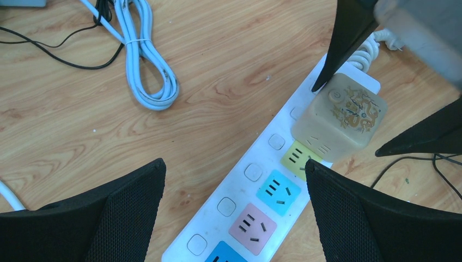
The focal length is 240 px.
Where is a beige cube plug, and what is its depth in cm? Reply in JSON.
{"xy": [334, 128], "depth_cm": 19.3}
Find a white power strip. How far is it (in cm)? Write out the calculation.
Pixel: (236, 230)
Edge pixels: (242, 157), (304, 207)
Size in pixels = sqrt((304 - 242)^2 + (207 - 157)^2) = 80 px
Real size: about 7.6 cm
Depth = focal length * real size / size in pixels = 240 * 7.6 / 80 = 22.8 cm
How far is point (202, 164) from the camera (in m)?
0.27
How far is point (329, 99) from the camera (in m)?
0.20
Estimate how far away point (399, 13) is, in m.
0.07
